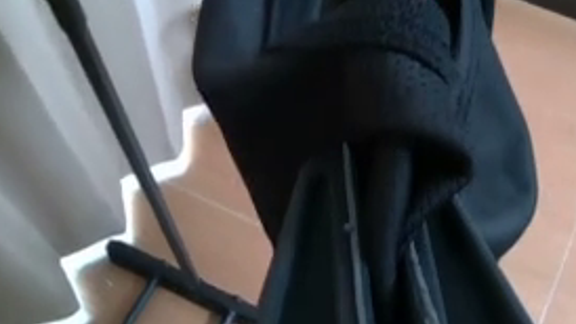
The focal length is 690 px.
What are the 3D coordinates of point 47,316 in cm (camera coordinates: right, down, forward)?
(-42.7, 27.7, 123.0)

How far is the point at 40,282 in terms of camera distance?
1.13m

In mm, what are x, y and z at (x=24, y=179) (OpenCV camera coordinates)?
(-406, 29, 1082)

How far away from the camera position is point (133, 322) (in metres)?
1.27

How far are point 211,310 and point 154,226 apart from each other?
0.724 ft

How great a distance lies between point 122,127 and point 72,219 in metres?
0.48

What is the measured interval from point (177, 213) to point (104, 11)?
486 millimetres

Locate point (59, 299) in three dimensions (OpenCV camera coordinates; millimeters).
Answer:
(-397, 242, 1209)

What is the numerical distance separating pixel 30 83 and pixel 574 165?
1.07 m

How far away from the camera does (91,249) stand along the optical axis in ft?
4.36

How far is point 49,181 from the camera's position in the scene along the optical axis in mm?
1111

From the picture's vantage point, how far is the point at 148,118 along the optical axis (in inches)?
50.47

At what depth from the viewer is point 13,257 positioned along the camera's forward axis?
1.03 metres

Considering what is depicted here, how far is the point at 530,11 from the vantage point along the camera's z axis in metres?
1.64

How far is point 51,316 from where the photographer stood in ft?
4.06

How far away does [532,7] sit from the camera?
64.65 inches
